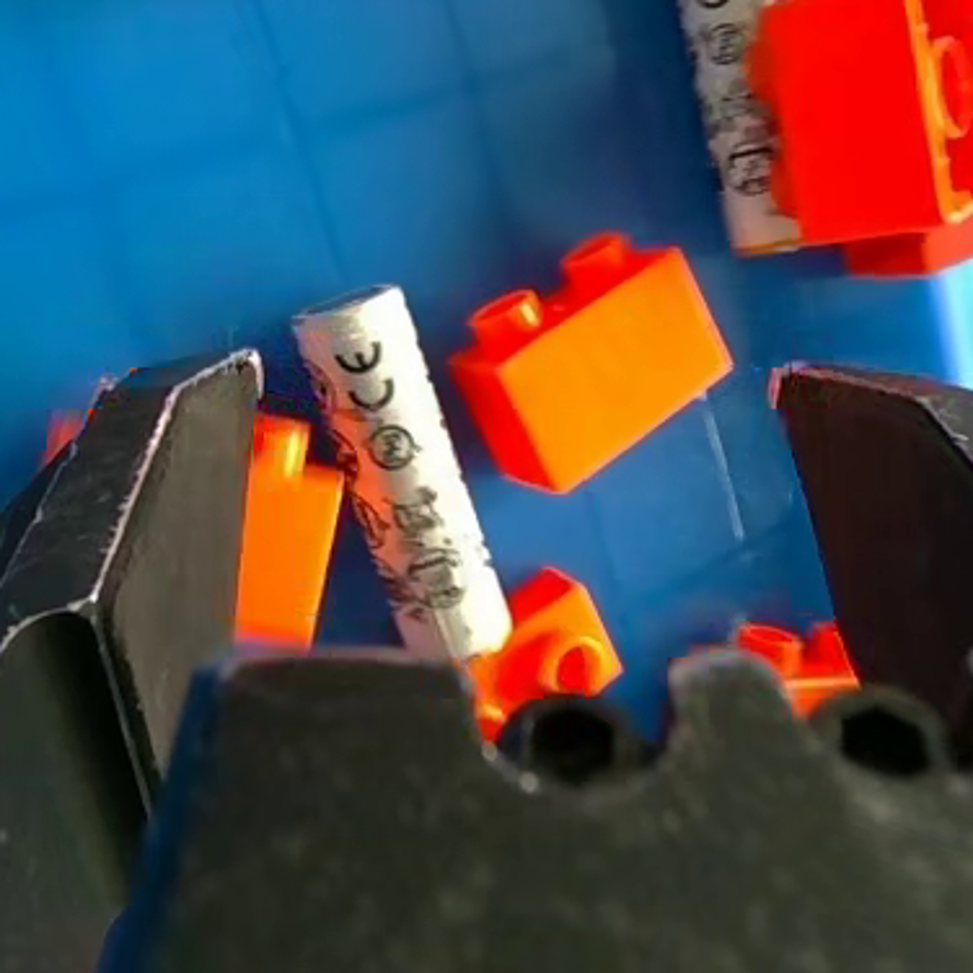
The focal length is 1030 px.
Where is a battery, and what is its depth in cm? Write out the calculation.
Position in the image: (360, 348)
Opposite edges: (343, 299), (463, 657)
Size in pixels = √((463 - 343)² + (657 - 299)²) = 378 px
Physical size ≈ 4.8 cm
Distance = focal length · physical size / size in pixels = 1030 · 4.8 / 378 = 13.1 cm
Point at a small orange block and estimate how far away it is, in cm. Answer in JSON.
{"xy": [560, 653], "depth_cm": 13.7}
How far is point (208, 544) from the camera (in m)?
0.088
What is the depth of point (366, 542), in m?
0.137
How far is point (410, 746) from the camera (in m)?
0.053
